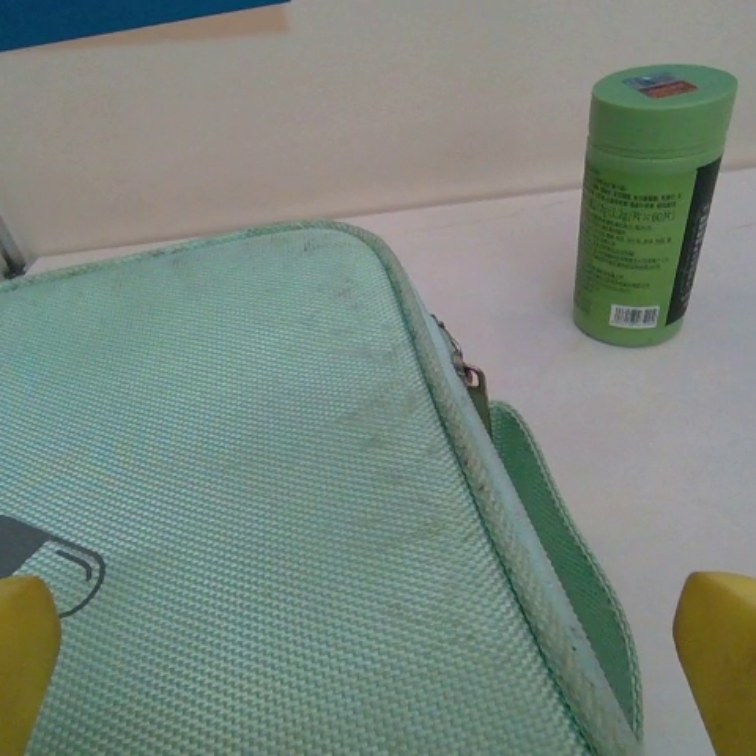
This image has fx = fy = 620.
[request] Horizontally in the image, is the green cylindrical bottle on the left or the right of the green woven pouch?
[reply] right
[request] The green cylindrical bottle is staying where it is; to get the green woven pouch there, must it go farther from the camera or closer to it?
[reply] farther
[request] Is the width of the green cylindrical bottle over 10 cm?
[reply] no
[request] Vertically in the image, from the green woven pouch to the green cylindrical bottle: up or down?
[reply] up
